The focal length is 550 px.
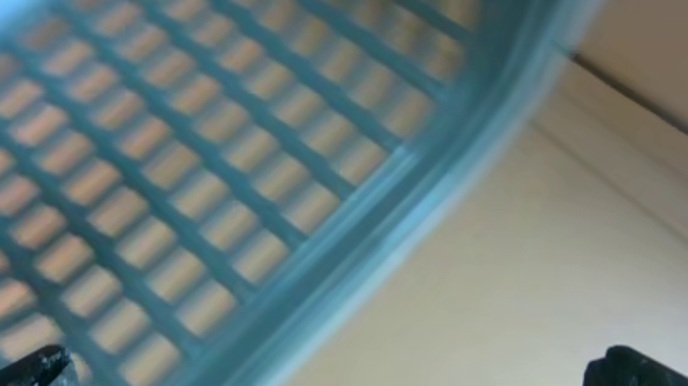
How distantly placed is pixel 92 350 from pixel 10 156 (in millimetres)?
109

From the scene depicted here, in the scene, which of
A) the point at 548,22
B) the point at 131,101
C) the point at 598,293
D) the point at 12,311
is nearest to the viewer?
the point at 548,22

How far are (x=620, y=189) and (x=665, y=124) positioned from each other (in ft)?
0.277

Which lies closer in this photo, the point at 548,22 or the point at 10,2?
the point at 548,22

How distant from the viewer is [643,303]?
1.619 feet

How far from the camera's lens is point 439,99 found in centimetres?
26.6

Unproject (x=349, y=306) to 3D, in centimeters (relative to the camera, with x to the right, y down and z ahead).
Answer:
(0.2, 5.5, 26.7)

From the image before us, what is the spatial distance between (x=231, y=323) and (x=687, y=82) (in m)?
0.375

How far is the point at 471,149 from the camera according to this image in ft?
0.888

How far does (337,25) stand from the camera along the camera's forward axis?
0.277 meters

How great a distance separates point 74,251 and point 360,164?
0.145 metres

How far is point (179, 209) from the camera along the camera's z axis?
0.269 meters

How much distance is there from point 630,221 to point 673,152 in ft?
0.252

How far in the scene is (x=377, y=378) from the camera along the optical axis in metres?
0.510

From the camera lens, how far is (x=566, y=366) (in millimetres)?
489

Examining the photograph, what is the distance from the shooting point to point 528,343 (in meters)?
0.500

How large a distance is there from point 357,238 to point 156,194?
0.102 metres

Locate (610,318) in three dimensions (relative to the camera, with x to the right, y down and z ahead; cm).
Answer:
(24.2, 11.4, 49.5)

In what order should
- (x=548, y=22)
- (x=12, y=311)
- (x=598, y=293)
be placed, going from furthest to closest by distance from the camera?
1. (x=598, y=293)
2. (x=12, y=311)
3. (x=548, y=22)

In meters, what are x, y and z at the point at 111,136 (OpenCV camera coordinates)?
(-0.120, -0.029, 0.278)

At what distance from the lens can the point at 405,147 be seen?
0.273m

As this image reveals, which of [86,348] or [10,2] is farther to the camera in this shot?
[10,2]

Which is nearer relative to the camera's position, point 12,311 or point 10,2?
point 12,311
